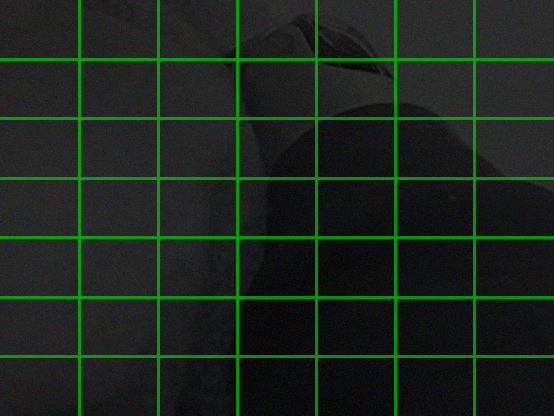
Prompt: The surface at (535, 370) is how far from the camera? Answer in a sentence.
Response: It's roughly 2.1 inches from the lens.

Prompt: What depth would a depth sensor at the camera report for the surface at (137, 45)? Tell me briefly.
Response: 2.7 inches.

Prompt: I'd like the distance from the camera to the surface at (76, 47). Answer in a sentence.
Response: That's 2.5 inches.

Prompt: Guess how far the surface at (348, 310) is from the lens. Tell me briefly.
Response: About 2.5 inches from the camera.

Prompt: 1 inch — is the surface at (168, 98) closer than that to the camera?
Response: No

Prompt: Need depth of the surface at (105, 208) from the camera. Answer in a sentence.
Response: Its depth is about 2.4 inches.

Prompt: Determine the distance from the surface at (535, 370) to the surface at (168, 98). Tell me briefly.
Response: Approximately 1.9 inches.

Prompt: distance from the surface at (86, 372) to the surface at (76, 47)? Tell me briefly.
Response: ~1.4 inches

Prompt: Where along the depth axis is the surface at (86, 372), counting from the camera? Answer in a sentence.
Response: I'd estimate 2.2 inches.

